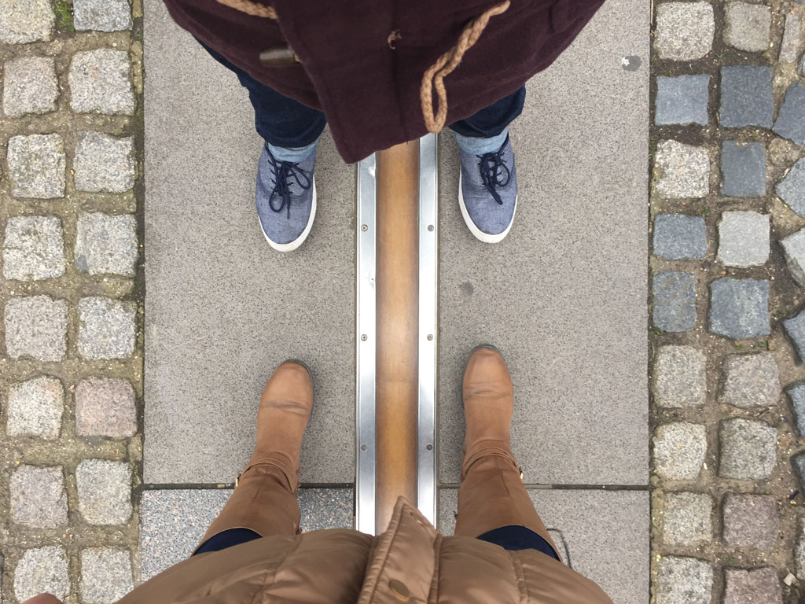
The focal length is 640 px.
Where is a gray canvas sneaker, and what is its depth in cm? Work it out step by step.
Pixel: (489, 193)
Edges: (487, 242), (506, 136)
Size in pixels = √((506 - 487)² + (242 - 136)²) = 108 px
Actual size ≈ 18.7 cm
Depth = focal length × actual size / size in pixels = 640 × 18.7 / 108 = 110.8 cm
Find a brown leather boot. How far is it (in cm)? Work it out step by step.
Pixel: (491, 454)
Edges: (481, 347), (498, 528)
Size in pixels = √((498 - 481)² + (528 - 347)²) = 182 px
Actual size ≈ 30.1 cm
Depth = focal length × actual size / size in pixels = 640 × 30.1 / 182 = 105.8 cm
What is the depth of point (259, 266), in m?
1.155
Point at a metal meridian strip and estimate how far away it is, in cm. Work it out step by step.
Pixel: (427, 322)
Edges: (430, 134), (433, 524)
Size in pixels = √((433 - 430)² + (524 - 134)²) = 390 px
Actual size ≈ 69.7 cm
Depth = focal length × actual size / size in pixels = 640 × 69.7 / 390 = 114.4 cm
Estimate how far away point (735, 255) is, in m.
1.142
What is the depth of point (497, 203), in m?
1.110
